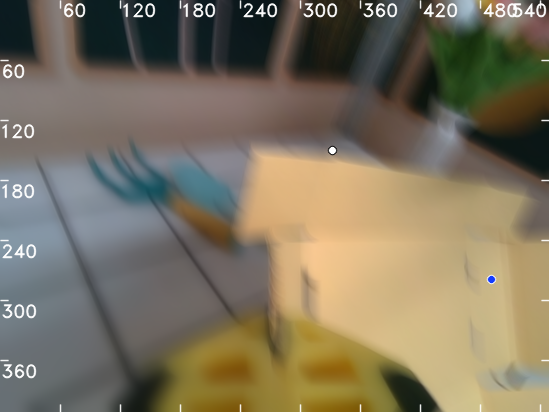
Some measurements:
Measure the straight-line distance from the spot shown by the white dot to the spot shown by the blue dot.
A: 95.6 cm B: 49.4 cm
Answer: B
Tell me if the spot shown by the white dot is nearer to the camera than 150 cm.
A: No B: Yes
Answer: B
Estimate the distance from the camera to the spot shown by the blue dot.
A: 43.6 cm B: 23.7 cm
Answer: B
